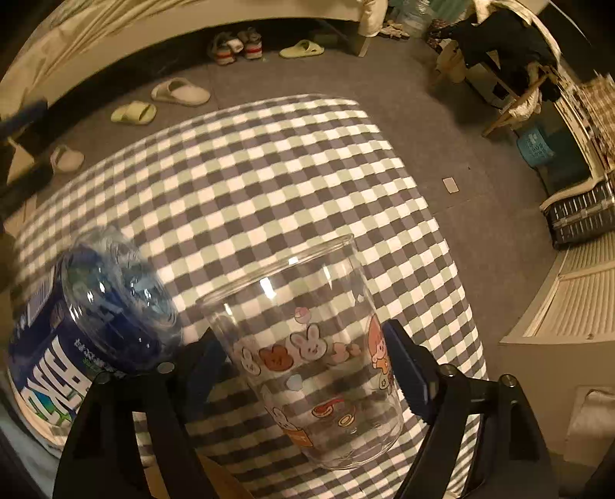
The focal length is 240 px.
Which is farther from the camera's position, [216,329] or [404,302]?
[404,302]

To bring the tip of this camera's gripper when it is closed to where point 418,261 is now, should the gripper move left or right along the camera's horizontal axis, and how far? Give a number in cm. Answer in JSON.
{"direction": "right", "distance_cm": 7.5}

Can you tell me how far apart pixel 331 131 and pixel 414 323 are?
151 mm

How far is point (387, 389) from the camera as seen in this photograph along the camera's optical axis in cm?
8.9

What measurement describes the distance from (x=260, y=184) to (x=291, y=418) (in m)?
0.130

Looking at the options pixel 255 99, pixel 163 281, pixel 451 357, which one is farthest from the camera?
pixel 255 99

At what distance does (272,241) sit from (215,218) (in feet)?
0.125

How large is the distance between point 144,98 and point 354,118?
1.065 meters

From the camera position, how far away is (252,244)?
13.4 centimetres

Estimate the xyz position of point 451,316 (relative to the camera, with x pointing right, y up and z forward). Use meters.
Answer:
(0.105, -0.043, 0.147)

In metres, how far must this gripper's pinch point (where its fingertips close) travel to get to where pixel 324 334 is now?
0.053

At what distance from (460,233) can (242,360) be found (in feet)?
3.205

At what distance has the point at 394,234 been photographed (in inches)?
5.99

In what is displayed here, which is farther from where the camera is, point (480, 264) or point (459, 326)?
point (480, 264)

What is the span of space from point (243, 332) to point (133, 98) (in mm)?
1208

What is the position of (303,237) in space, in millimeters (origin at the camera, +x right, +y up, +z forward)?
(-2, 13, 141)

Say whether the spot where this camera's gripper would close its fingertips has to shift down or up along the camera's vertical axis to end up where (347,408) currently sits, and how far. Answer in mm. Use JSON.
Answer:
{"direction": "down", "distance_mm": 24}

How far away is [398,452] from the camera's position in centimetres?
11.8

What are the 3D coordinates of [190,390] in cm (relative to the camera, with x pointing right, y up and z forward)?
(-4.0, -4.5, 6.4)

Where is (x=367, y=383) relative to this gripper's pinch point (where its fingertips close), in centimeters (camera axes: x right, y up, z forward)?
(2.3, -1.4, -4.5)

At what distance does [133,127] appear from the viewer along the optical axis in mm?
637

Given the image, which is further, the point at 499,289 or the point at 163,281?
the point at 499,289

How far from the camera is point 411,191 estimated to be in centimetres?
16.4

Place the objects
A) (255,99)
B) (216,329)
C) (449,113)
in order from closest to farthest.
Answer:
1. (216,329)
2. (255,99)
3. (449,113)

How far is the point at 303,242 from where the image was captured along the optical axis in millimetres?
140

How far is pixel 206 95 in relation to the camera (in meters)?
0.688

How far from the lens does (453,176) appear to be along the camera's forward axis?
86.9 cm
